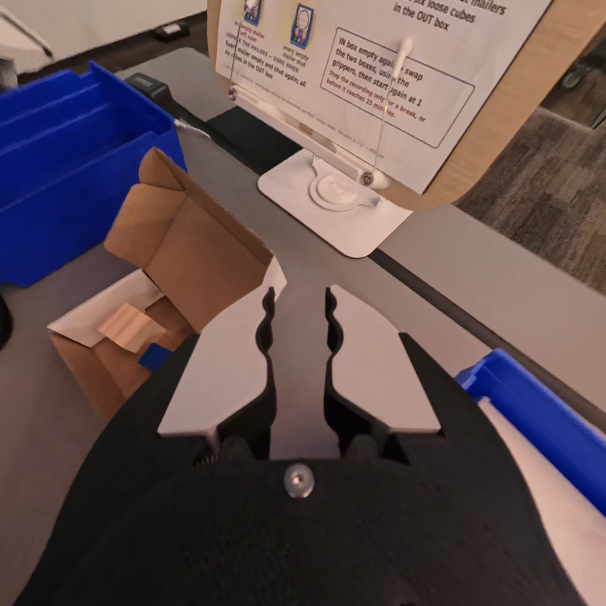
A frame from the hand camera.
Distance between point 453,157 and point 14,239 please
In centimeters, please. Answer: 44.9 centimeters
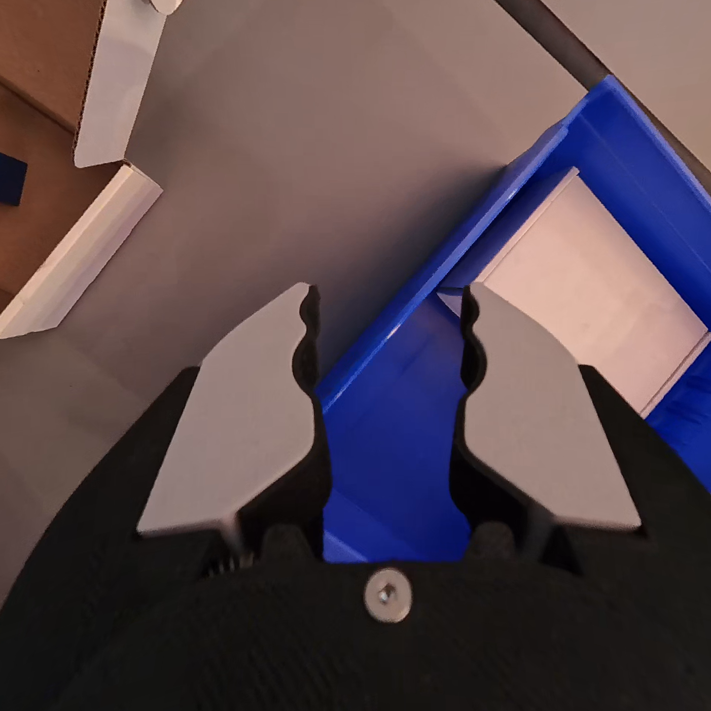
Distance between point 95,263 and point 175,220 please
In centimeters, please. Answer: 5.0 centimeters
